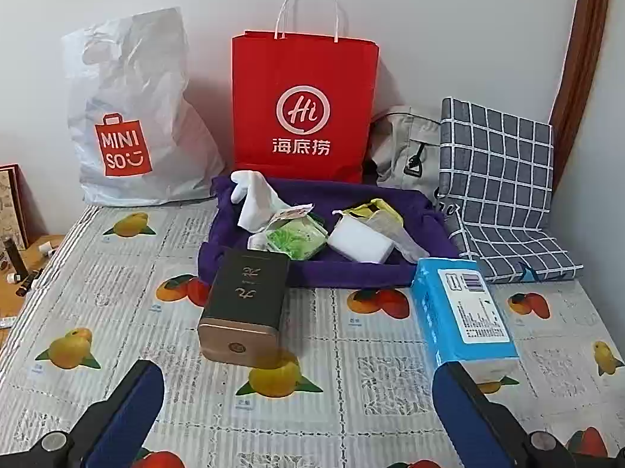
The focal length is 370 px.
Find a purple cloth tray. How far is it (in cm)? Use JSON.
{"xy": [314, 273], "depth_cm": 46.4}
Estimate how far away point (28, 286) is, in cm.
63.8
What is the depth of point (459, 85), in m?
0.640
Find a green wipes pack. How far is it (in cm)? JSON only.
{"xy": [296, 239], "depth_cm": 48.5}
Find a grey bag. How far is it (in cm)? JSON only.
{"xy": [403, 143], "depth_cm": 61.4}
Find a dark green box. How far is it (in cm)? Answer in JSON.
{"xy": [244, 303], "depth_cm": 36.7}
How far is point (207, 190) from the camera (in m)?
0.599
